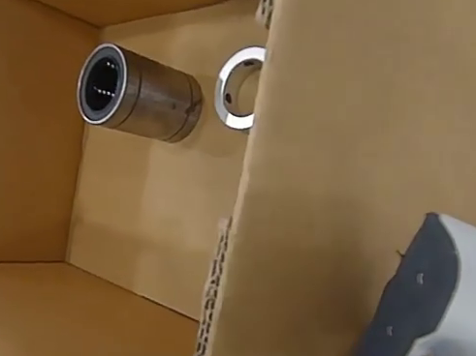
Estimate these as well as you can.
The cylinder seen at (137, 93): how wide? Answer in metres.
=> 0.048
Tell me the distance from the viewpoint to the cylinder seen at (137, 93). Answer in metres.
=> 0.281
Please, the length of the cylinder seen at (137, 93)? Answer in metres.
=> 0.084
